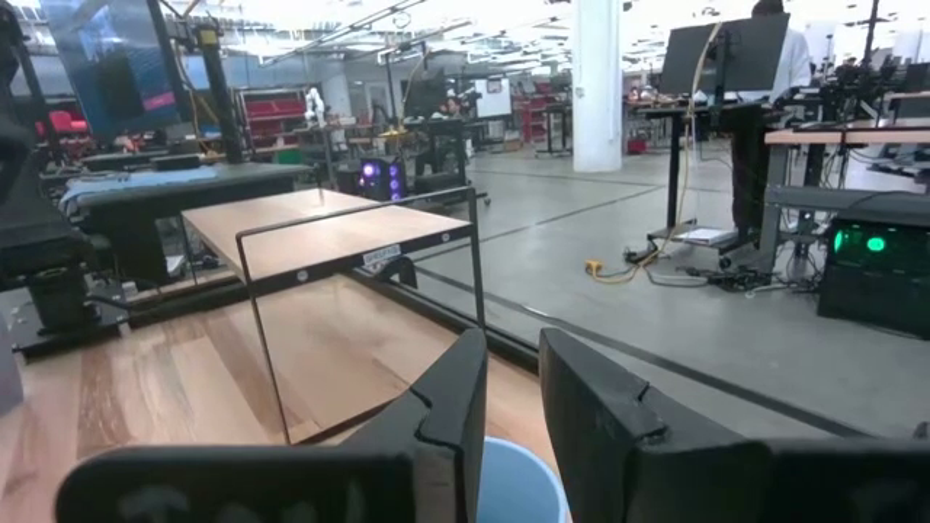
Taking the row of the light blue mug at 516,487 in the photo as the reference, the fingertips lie above it.
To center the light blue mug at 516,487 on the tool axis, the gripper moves 0.014 meters right and 0.129 meters down.
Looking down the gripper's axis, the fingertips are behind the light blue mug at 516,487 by 0.082 meters.
